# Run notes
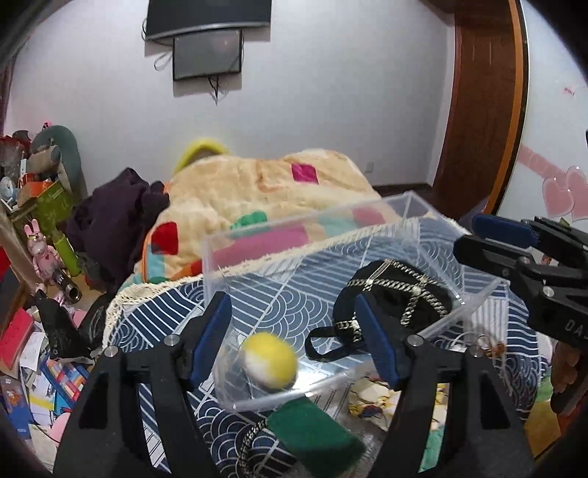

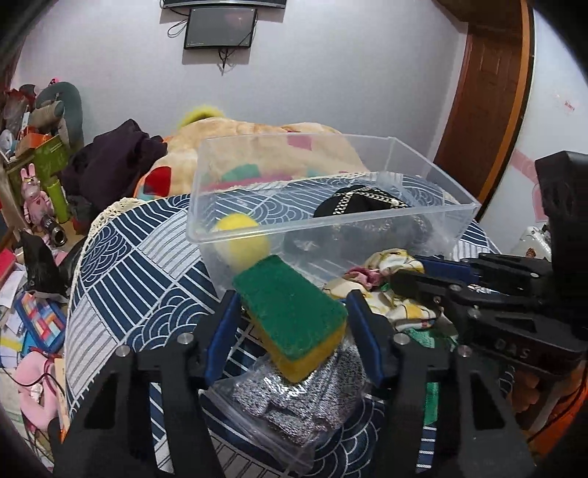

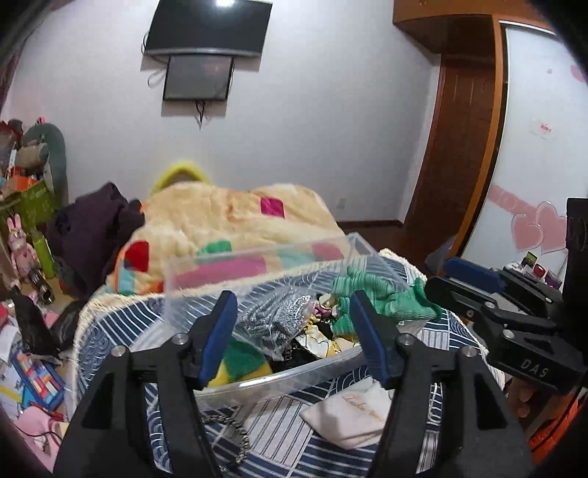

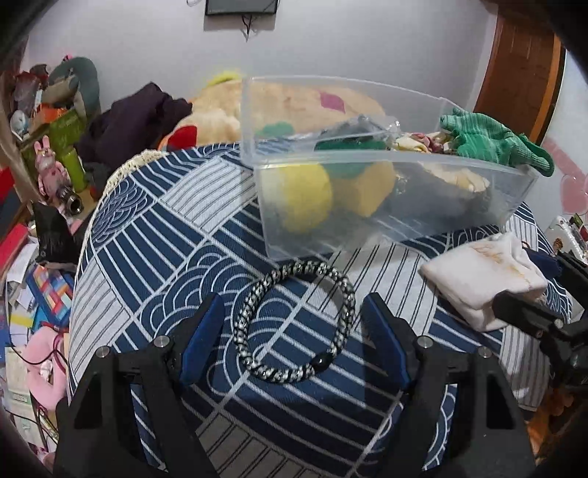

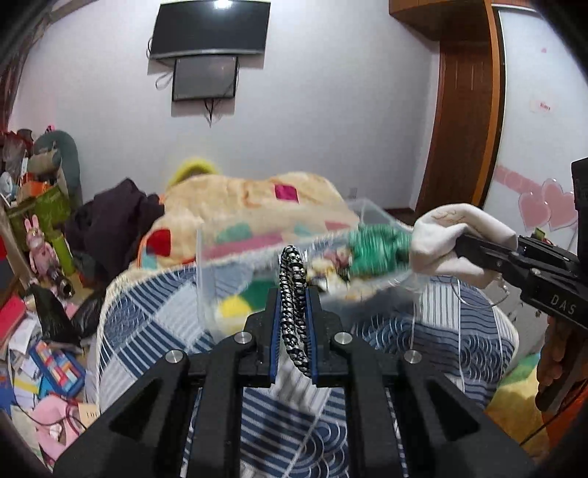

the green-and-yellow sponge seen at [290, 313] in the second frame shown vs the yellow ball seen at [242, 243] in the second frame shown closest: green-and-yellow sponge
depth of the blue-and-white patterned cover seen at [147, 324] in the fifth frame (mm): 222
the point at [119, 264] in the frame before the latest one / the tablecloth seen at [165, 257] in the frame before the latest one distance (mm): 41
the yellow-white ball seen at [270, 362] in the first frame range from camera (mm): 143
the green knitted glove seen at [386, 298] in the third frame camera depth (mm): 200
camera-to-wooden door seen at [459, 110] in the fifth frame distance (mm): 1443
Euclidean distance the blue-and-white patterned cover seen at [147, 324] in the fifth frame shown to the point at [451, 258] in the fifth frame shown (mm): 319
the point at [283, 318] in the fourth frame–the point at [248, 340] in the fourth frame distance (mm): 22
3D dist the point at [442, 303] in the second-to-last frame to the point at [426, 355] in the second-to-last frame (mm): 73
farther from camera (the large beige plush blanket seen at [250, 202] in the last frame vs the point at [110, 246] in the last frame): large beige plush blanket seen at [250, 202] in the last frame
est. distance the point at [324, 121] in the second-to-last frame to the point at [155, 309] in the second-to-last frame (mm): 239
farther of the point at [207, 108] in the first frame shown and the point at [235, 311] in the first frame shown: point at [207, 108] in the first frame shown
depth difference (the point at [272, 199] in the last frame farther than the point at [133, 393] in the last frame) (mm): 707
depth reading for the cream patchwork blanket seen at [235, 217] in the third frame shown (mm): 674
